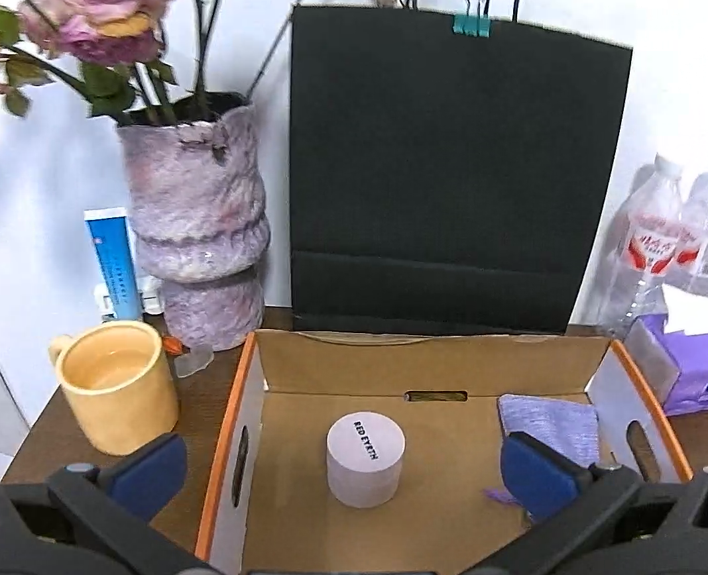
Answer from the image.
Depth of the cardboard box at pixel (343, 362) from the viewer? Answer: 42.1 centimeters.
Okay, the black paper bag at pixel (456, 169) versus the surface at (519, 376): which one's closer to the camera? Answer: The black paper bag at pixel (456, 169).
How far back from the lens is the pale pink cylinder at pixel (364, 459)? Answer: 32.4 centimeters.
From the yellow mug at pixel (118, 388), how far is the black paper bag at pixel (456, 169)? Answer: 30.3 centimeters.
What's the 3D distance the pale pink cylinder at pixel (364, 459) to the cardboard box at pixel (343, 362)? Answer: 11.2 centimeters.
